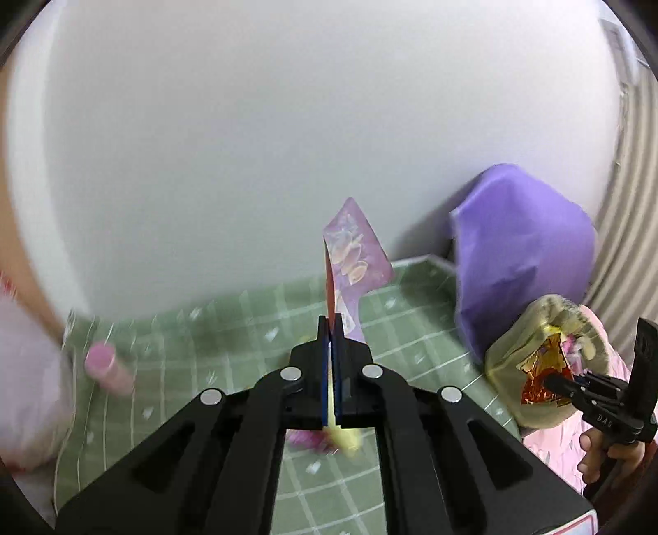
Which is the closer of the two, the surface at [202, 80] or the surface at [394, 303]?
surface at [202, 80]

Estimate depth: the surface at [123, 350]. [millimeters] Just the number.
299

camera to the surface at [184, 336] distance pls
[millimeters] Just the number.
333

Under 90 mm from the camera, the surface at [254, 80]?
No

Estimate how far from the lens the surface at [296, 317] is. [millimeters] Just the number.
371

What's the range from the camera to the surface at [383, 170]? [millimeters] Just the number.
331

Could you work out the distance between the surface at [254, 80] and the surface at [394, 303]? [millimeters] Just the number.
388

